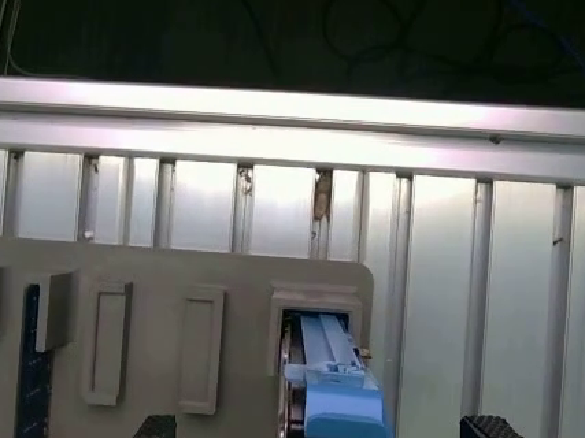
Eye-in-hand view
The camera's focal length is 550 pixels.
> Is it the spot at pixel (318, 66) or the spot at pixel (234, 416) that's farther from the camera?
the spot at pixel (318, 66)
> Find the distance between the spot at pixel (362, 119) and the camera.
Somewhere near 273 millimetres.
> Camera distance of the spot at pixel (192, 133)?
277 millimetres from the camera.
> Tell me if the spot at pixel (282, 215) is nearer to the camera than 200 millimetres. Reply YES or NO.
NO
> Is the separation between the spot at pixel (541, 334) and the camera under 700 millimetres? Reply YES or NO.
YES
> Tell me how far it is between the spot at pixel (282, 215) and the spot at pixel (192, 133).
Around 63 millimetres.
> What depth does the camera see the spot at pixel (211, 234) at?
Roughly 275 millimetres.
